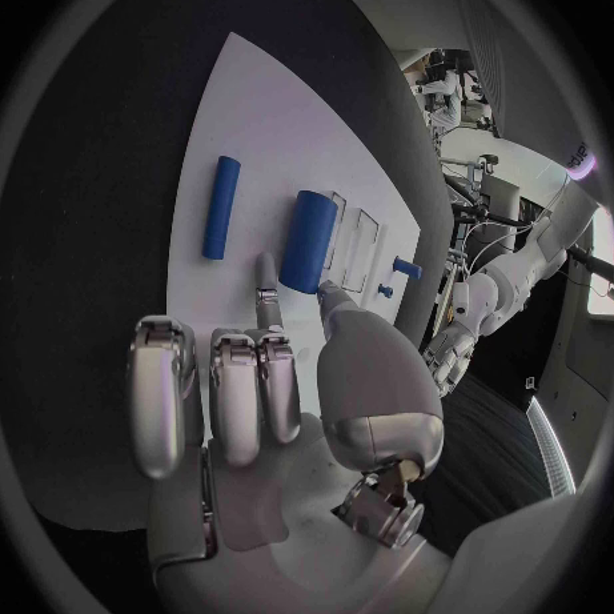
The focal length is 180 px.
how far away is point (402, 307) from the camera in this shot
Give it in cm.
36.4cm

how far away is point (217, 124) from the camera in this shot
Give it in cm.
8.2cm

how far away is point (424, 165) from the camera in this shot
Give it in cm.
27.3cm

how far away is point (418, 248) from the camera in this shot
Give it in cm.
34.6cm

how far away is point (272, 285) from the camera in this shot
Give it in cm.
12.3cm

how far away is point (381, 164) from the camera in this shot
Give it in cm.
19.2cm

